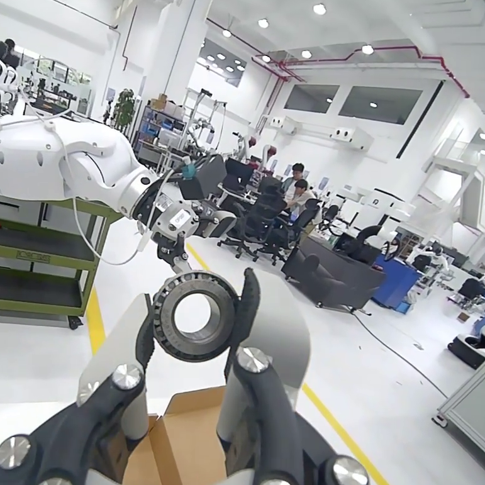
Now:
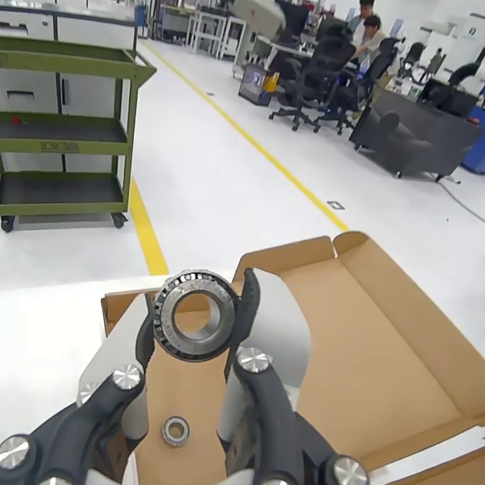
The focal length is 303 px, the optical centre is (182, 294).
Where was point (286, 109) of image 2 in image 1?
[231, 240]
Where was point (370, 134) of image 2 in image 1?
[297, 269]
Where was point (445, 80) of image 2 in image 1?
[354, 235]
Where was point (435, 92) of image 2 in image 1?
[347, 244]
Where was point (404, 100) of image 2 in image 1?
[322, 247]
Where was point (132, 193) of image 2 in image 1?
[91, 300]
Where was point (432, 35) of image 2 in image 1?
[345, 201]
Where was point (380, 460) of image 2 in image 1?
out of view
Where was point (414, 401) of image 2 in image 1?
out of view
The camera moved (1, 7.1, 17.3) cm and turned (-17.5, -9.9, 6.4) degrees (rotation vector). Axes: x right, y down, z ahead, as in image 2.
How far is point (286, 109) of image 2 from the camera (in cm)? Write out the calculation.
In image 1: (231, 240)
Lens distortion: too large to triangulate
Depth ≈ 345.9 cm
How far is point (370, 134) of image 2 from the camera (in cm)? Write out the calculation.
In image 1: (297, 269)
Lens distortion: too large to triangulate
Depth ≈ 289.0 cm
